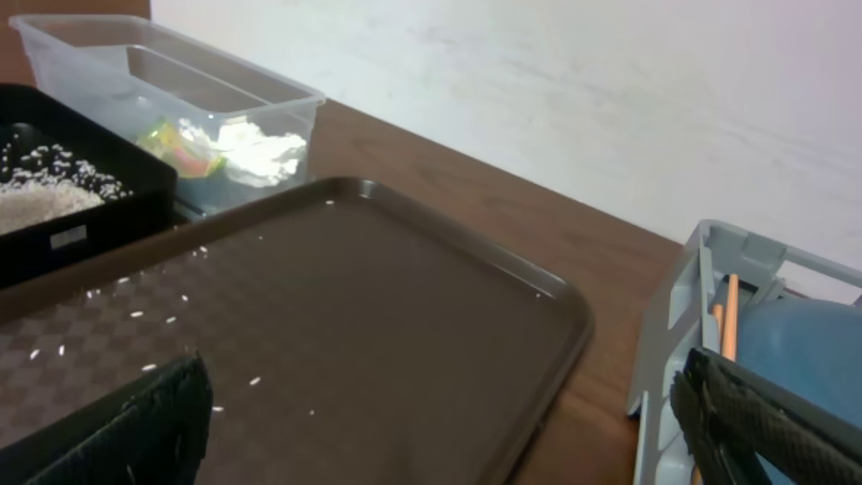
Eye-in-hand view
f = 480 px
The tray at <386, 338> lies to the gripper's left.
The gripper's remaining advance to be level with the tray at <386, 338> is 0.200 m.
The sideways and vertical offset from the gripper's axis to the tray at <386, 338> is 0.036 m left and 0.146 m down.
